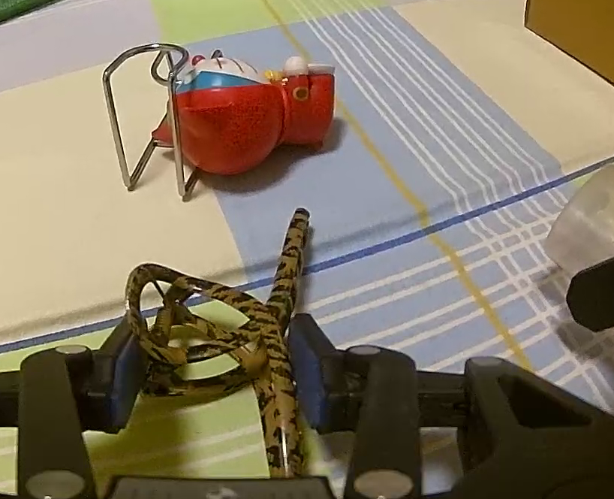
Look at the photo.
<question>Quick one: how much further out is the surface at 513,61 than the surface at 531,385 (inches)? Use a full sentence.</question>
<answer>The depth of the surface at 513,61 minus the depth of the surface at 531,385 comes out to 7.9 inches.</answer>
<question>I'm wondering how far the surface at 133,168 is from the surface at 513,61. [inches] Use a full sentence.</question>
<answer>The segment joining the surface at 513,61 and the surface at 133,168 has a length of 8.4 inches.</answer>
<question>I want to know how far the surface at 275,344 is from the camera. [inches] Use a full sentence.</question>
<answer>The surface at 275,344 is at a depth of 5.7 inches.</answer>
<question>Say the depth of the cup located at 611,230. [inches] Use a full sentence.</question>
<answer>The estimated depth of the cup located at 611,230 from the camera is 6.0 inches.</answer>
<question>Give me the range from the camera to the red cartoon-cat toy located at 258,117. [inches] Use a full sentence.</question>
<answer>From the viewpoint of this photo, the red cartoon-cat toy located at 258,117 is 7.8 inches away.</answer>
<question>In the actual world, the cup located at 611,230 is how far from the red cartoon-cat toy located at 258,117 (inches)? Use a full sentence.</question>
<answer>Between the cup located at 611,230 and the red cartoon-cat toy located at 258,117, the distance is 5.0 inches.</answer>
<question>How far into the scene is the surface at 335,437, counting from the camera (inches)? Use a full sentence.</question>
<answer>The surface at 335,437 appears at a camera distance of 5.9 inches.</answer>
